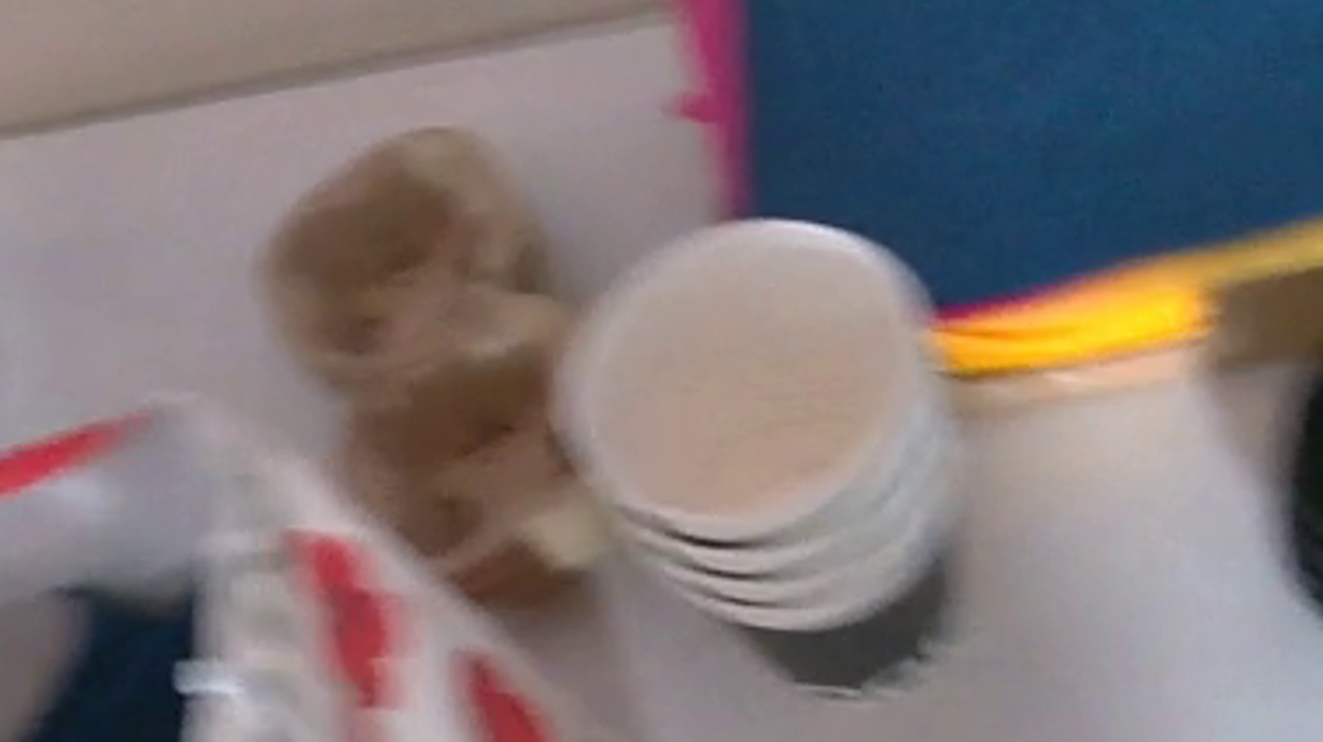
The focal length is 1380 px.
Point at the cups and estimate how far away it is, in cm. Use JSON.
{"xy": [754, 449], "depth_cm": 33.4}
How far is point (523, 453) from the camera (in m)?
0.52
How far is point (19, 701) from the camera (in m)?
0.35
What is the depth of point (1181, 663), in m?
0.42
